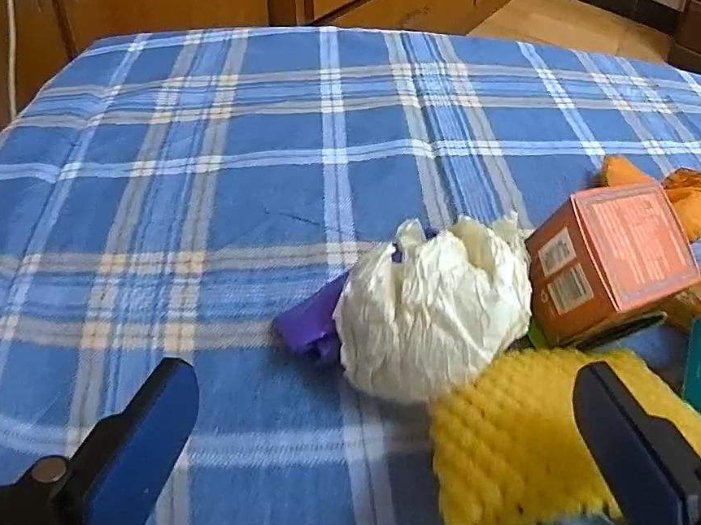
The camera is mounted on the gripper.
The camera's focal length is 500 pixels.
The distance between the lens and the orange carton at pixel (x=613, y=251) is 0.15 meters.
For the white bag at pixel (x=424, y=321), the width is 0.06 meters.
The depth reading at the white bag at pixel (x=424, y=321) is 0.14 meters.
